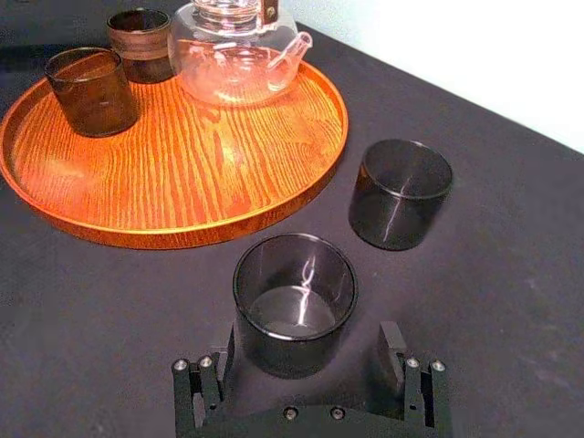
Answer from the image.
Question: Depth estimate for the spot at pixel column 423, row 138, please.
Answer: 0.374 m

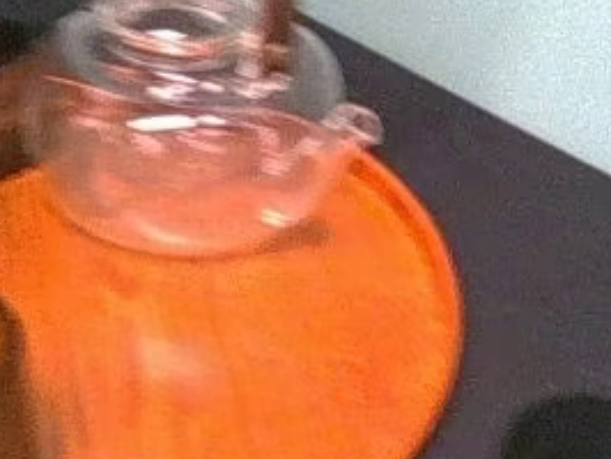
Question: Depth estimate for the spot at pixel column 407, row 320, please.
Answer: 0.375 m

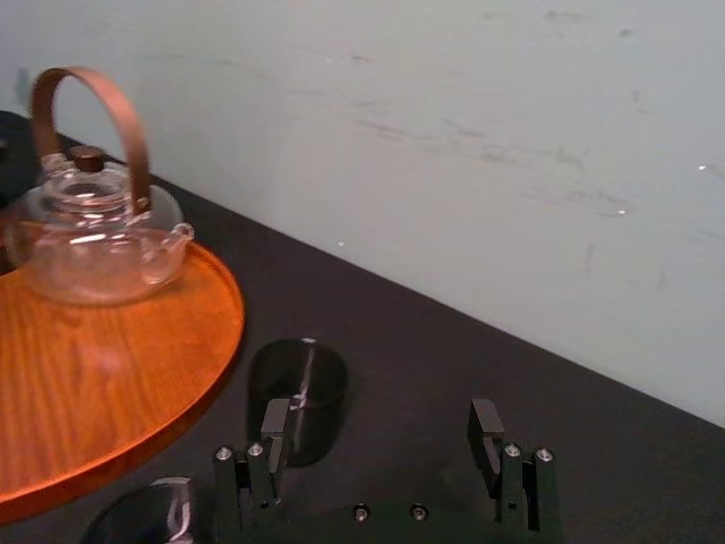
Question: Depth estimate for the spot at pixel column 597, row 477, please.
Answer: 0.327 m

